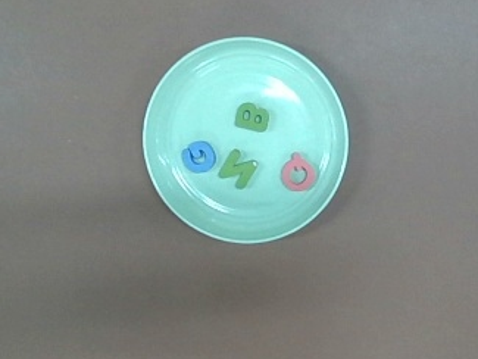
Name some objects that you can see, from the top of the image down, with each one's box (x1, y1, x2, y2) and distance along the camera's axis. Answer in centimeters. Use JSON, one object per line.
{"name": "mint green plate", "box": [143, 37, 349, 244], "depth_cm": 57.0}
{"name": "blue letter", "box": [182, 140, 216, 174], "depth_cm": 56.8}
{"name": "pink letter", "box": [281, 153, 316, 191], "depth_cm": 57.1}

